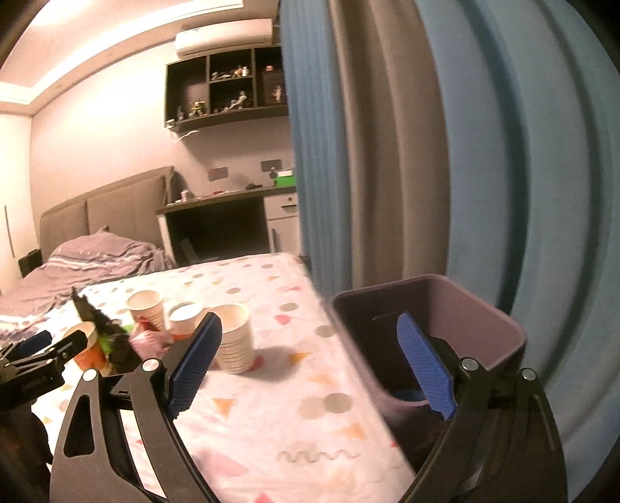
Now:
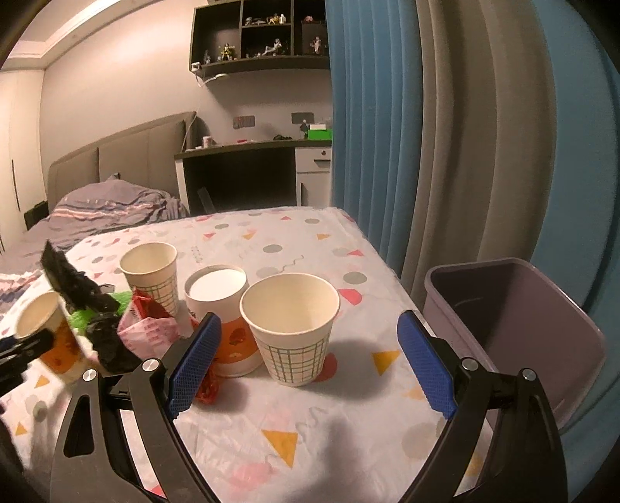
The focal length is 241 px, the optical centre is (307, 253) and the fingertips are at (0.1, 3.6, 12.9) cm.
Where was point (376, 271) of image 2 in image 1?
[307, 300]
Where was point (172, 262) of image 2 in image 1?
[160, 302]
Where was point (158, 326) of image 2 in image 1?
[153, 335]
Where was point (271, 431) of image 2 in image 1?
[217, 398]
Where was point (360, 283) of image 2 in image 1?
[292, 310]
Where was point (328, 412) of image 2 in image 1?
[253, 388]
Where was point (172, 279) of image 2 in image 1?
[161, 313]
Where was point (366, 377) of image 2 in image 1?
[282, 369]
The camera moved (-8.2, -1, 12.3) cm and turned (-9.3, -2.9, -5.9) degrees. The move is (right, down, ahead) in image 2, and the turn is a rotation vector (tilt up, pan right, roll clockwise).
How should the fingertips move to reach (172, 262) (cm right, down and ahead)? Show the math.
Same point in image 1: (160, 302)
Lens distortion: too large to triangulate
Depth by eye ~ 22.3 cm
Right of the camera ~ -14.1 cm
Down from the camera ~ 0.9 cm
From the fingertips = (right, down, depth) - fingertips = (-14.1, 0.9, 22.3) - (0.1, 3.6, 12.9) = (-14.2, -2.7, 9.4) cm
Between the fingers? no
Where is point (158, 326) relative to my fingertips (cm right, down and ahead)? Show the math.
Same point in image 1: (153, 335)
Lens distortion: too large to triangulate
Depth by eye ~ 13.7 cm
Right of the camera ~ -10.3 cm
Down from the camera ~ 5.0 cm
From the fingertips = (right, down, depth) - fingertips = (-10.3, 5.0, 13.7) - (0.1, 3.6, 12.9) = (-10.4, 1.4, 0.8) cm
Between the fingers? no
